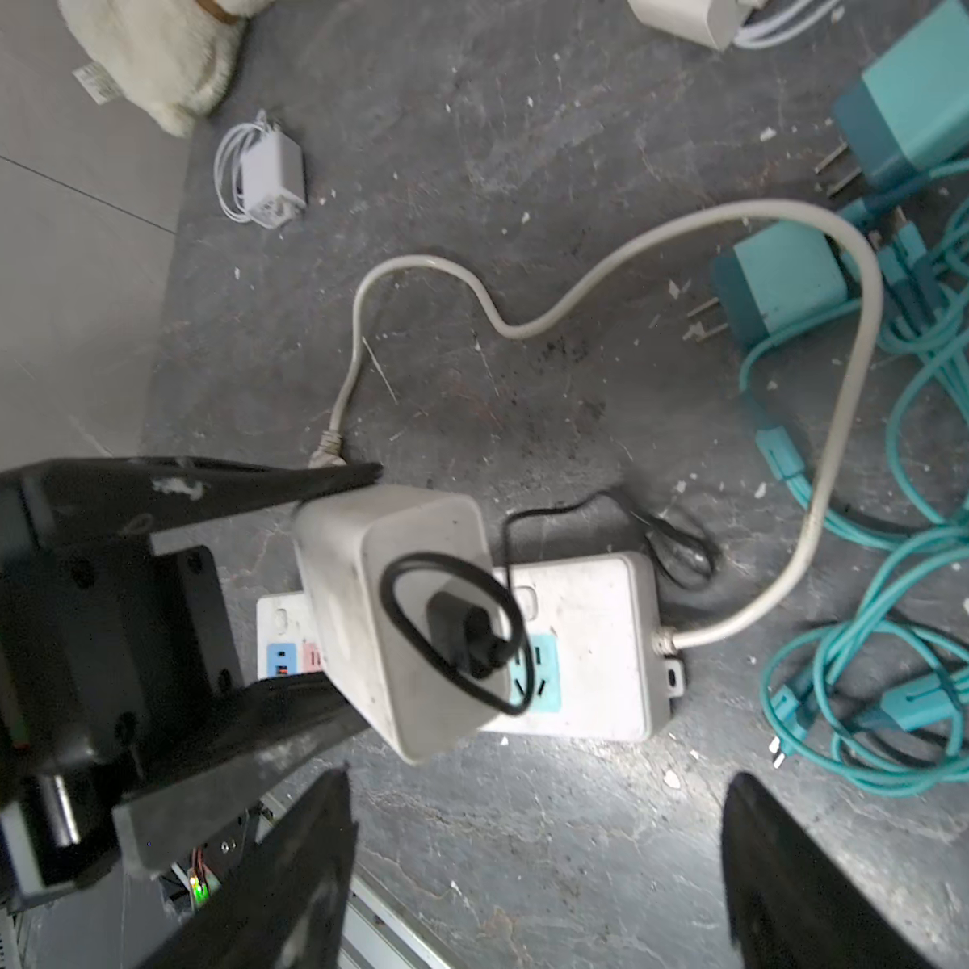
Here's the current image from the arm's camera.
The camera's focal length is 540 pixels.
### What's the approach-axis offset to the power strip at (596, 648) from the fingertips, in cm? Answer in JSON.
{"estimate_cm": 13.0}

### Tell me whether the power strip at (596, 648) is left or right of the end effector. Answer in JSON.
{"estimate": "right"}

